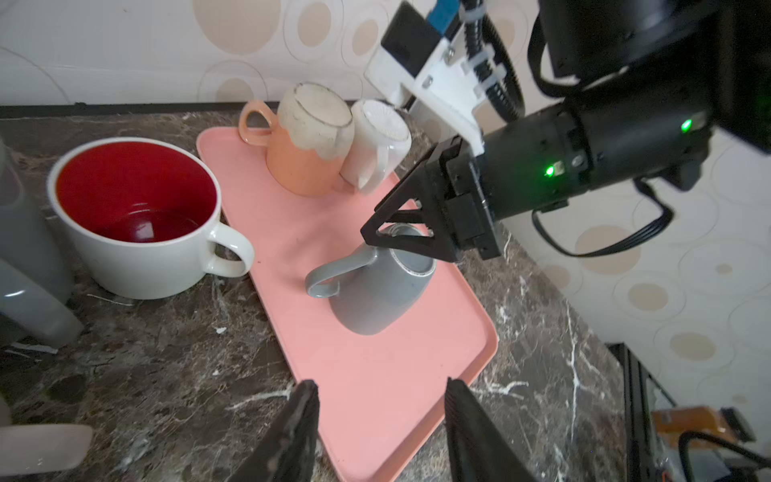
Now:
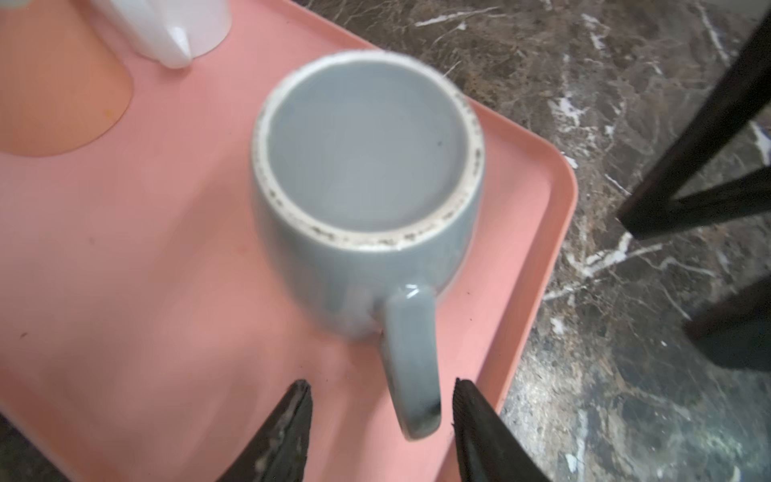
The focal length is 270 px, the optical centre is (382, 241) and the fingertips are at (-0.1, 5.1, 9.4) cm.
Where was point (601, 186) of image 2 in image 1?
[506, 356]
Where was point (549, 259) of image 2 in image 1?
[478, 370]
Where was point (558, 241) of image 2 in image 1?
[482, 367]
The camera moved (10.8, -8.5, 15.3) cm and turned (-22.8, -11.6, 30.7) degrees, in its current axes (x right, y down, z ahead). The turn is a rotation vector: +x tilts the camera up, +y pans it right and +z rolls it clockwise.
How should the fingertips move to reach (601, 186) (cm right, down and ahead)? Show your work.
Same point in image 1: (506, 356)
Lens distortion: small, but non-square pixels can throw off triangulation
Depth ≈ 19.1 cm
Right of the camera ≈ 15.6 cm
Down from the camera ≈ -3.6 cm
From the fingertips = (right, down, depth) - fingertips = (15.6, -3.6, 19.1) - (-0.1, 5.1, 9.4) = (15.7, -8.7, 9.7) cm
Would closing now pinch that exact spot? no
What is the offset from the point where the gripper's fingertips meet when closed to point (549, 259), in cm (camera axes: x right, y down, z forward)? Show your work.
Same point in image 1: (478, 370)
Lens distortion: small, but non-square pixels can throw off triangulation
Depth ≈ 15.6 cm
Right of the camera = (x - centre x) · depth / focal length = (549 - 382) · 15.6 / 270 = 9.6 cm
Down from the camera = (y - centre y) · depth / focal length = (259 - 241) · 15.6 / 270 = 1.0 cm
From the fingertips = (right, down, depth) - fingertips = (9.6, 1.0, 15.6) - (-0.1, 5.1, 9.4) = (9.7, -4.1, 6.2) cm
Would closing now pinch that exact spot? no
